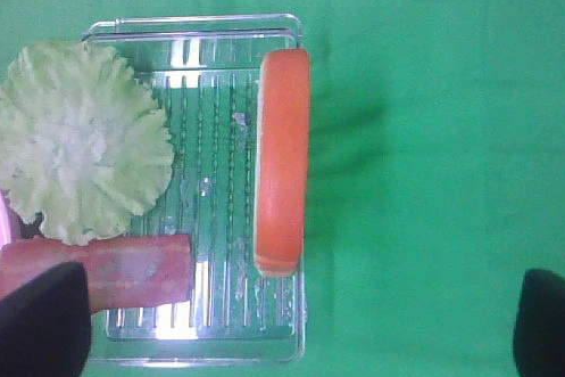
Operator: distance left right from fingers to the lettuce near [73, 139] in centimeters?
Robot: Left 12.7 centimeters.
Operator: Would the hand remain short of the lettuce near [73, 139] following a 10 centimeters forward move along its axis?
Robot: Yes.
